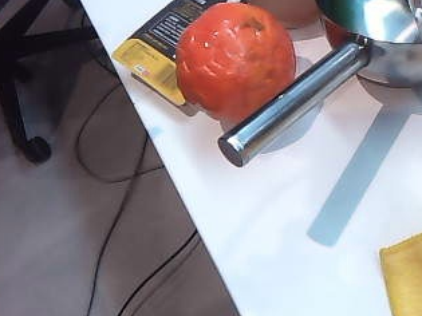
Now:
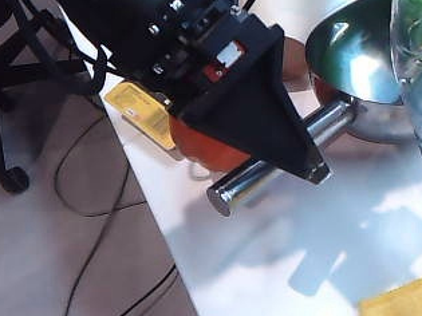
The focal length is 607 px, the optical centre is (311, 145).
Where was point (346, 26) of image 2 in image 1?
out of view
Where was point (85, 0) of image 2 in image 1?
moved
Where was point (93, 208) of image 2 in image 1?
[115, 174]
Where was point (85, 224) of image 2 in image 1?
[107, 190]
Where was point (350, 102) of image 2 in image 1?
[363, 44]
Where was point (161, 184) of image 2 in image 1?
[174, 141]
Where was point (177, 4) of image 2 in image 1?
moved
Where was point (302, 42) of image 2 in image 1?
out of view
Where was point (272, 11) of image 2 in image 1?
out of view
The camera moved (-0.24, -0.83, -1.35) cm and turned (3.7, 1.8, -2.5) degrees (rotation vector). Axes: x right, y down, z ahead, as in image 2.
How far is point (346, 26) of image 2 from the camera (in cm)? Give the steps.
Same point in image 1: out of view, so can't triangulate
Depth: about 41.0 cm
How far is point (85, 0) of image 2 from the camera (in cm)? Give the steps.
Same point in image 1: it moved, so can't triangulate
Depth: about 26.9 cm
